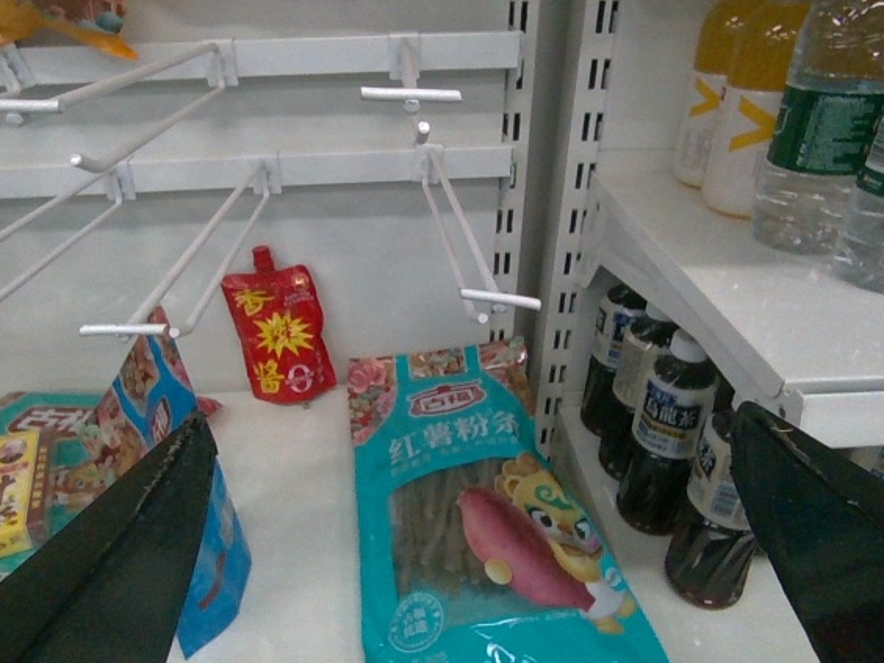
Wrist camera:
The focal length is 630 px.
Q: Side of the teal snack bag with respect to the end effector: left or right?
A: right
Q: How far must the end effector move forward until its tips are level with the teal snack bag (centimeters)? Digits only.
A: 26.9
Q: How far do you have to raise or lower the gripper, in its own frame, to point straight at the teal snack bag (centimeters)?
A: down: 32.6
